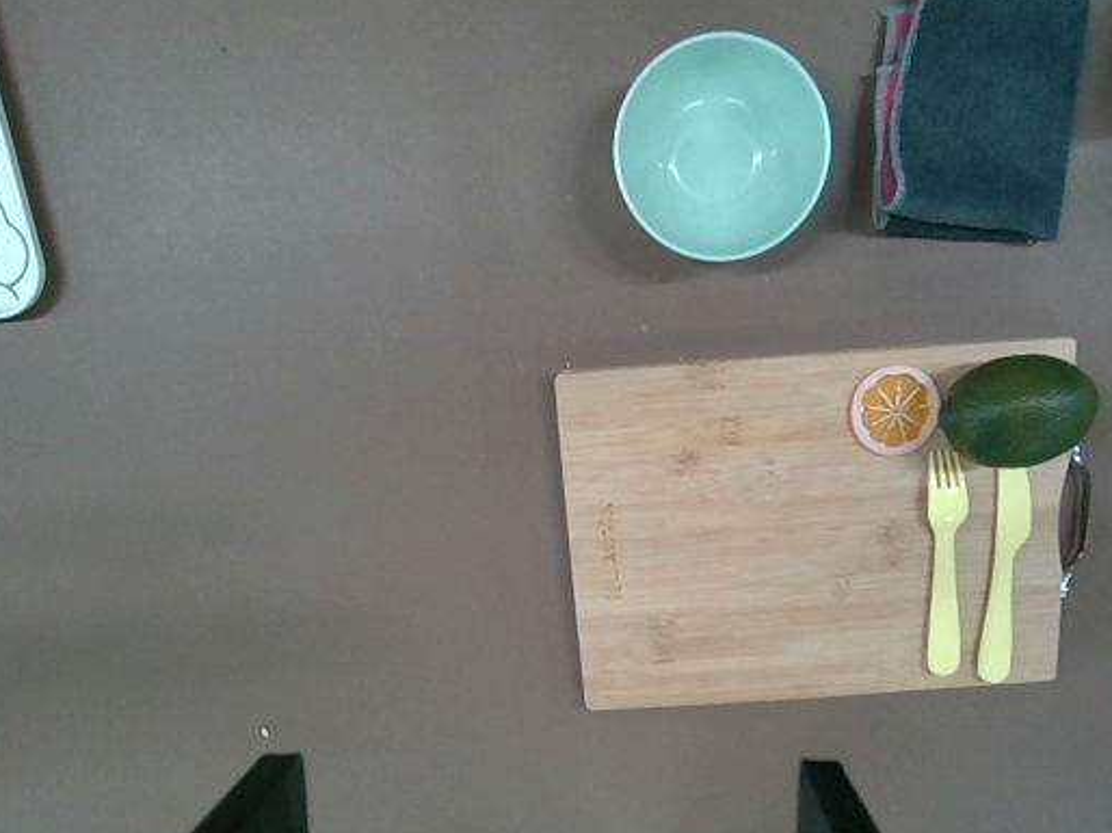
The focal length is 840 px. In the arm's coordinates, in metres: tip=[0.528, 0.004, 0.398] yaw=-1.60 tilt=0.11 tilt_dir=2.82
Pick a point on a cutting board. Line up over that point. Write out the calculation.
Cutting board: pixel (816, 526)
Where the gripper would land: (610, 437)
Offset right in the picture ≈ 0.136 m
Offset up in the picture ≈ -0.061 m
Picture right, in the arm's axes = (cos(yaw), sin(yaw)) = (cos(-1.60), sin(-1.60)) = (-0.029, -1.000)
Picture up, in the arm's axes = (-sin(yaw), cos(yaw)) = (1.000, -0.029)
Move = offset right × picture right + offset up × picture up = 0.136 × (-0.029, -1.000) + (-0.061) × (1.000, -0.029) = (-0.065, -0.134) m
New position = tip + move = (0.528, 0.004) + (-0.065, -0.134) = (0.463, -0.130) m
Length of the move = √((-0.065)² + (-0.134)²) = 0.149 m
Lined up before moving (within 0.02 m)? 0.149 ≥ 0.02, so no
